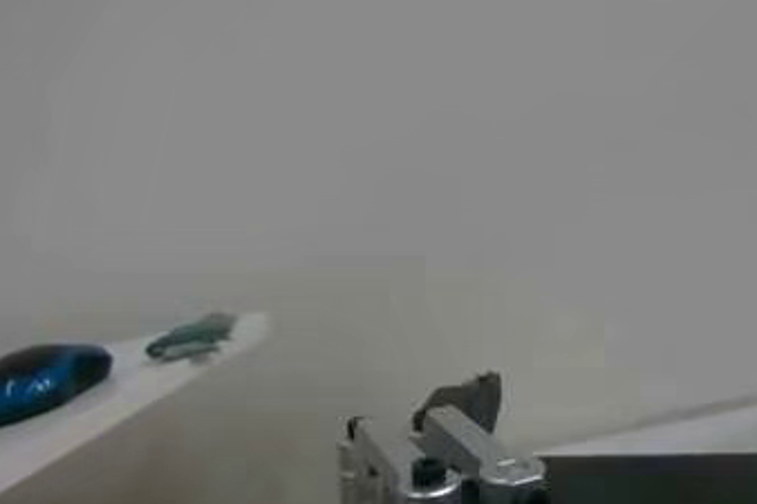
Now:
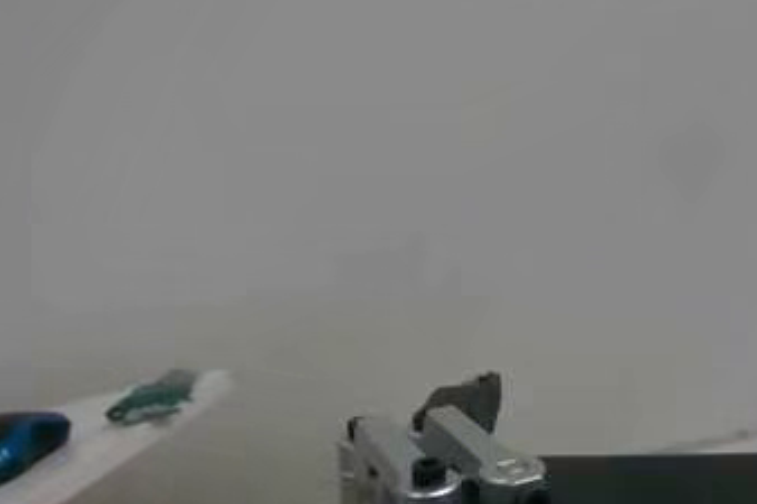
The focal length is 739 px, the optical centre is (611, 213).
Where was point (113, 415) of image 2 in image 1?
[152, 351]
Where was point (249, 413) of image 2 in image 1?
[287, 359]
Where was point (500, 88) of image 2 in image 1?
[539, 31]
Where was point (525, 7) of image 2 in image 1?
out of view
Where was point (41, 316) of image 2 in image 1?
[84, 259]
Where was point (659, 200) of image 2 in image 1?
[701, 149]
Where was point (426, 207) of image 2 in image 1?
[463, 153]
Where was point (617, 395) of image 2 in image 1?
[654, 349]
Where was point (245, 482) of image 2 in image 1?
[282, 428]
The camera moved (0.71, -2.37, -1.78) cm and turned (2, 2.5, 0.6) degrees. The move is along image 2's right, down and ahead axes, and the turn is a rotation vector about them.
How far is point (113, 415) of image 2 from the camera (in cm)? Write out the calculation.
In image 1: (152, 351)
Lens distortion: too large to triangulate
Depth ≈ 52.1 cm
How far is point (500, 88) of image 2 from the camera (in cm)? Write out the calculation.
In image 1: (539, 31)
Lens distortion: small
Without the rotation = (539, 31) rotated by (-2, -2.5, -0.6) degrees = (505, 58)
Parallax in y = 58 − 88 = -30 px
Pixels from centre = 58 − 213 = -155 px
Depth = (focal length × move down − pixels from centre × move ahead) ÷ parallax = (739 × (-2.37) − (-155) × (-1.78)) ÷ (-30) = (-1751.43 − 275.9) ÷ (-30) = -2027.33 ÷ (-30) = 67.6 cm
